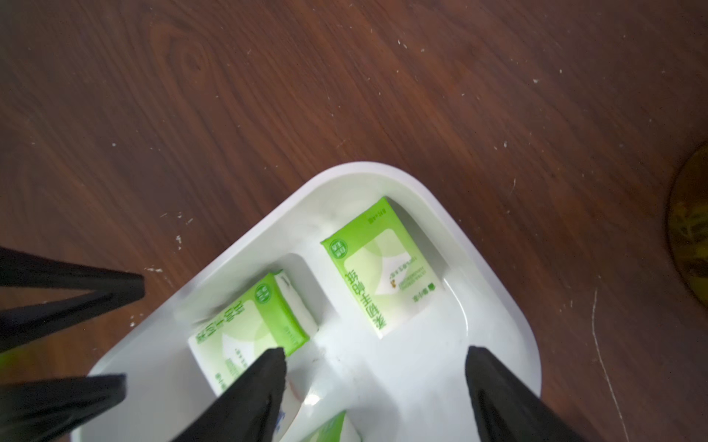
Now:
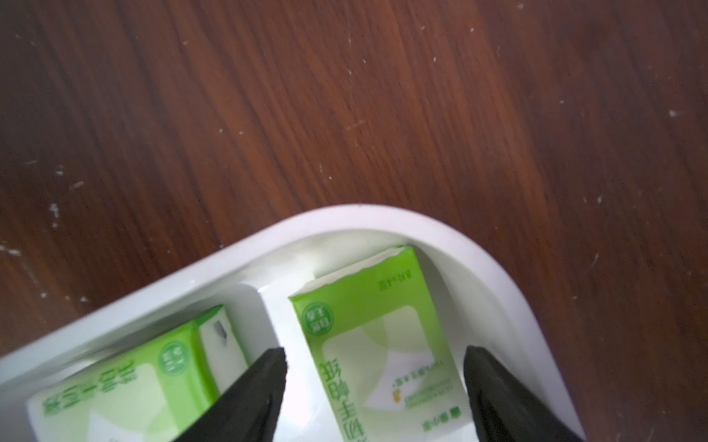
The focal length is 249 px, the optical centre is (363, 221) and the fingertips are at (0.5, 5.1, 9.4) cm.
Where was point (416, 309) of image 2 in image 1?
[393, 229]
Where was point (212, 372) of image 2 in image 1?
[285, 300]
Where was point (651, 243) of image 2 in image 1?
[549, 163]
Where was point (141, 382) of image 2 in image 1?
[247, 311]
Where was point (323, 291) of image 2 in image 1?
[338, 233]
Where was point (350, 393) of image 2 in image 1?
[365, 288]
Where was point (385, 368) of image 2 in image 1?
[383, 268]
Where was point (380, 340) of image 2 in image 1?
[376, 252]
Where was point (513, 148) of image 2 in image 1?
[440, 130]
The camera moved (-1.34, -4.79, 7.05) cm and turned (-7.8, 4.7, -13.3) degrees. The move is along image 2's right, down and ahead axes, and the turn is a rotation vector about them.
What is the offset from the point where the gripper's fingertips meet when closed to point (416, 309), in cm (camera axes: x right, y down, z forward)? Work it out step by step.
Match in image 1: (393, 229)
Lens distortion: small
Without the rotation = (393, 229) rotated by (7.8, -4.7, 13.3) degrees = (374, 200)
Shift in y = 200 - 309 = -109 px
Pixels from centre = 200 - 221 = -21 px
Depth = (focal length * move down - pixels from centre * move ahead) / shift = (249 * (-4.79) - (-21) * 7.05) / (-109) = (-1192.71 - (-148.05)) / (-109) = -1044.66 / (-109) = 9.6 cm
Right of the camera ~ 2.1 cm
Down from the camera ~ 3.1 cm
Offset = (right, down, depth) - fingertips = (2.1, 3.1, 9.6) - (0.5, 5.1, 9.4) = (1.6, -2.0, 0.2) cm
Is that point where the fingertips would close? maybe
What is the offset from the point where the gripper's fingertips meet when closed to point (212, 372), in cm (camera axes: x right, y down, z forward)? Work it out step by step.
Match in image 1: (285, 300)
Lens distortion: small
Without the rotation = (285, 300) rotated by (7.8, -4.7, 13.3) degrees = (252, 244)
Shift in y = 244 - 372 = -128 px
Pixels from centre = 244 - 221 = 23 px
Depth = (focal length * move down - pixels from centre * move ahead) / shift = (249 * (-4.79) - 23 * 7.05) / (-128) = (-1192.71 - 162.15) / (-128) = -1354.86 / (-128) = 10.6 cm
Right of the camera ~ -6.5 cm
Down from the camera ~ 6.1 cm
Offset = (right, down, depth) - fingertips = (-6.5, 6.1, 10.6) - (0.5, 5.1, 9.4) = (-7.0, 1.0, 1.2) cm
Is that point where the fingertips would close? no
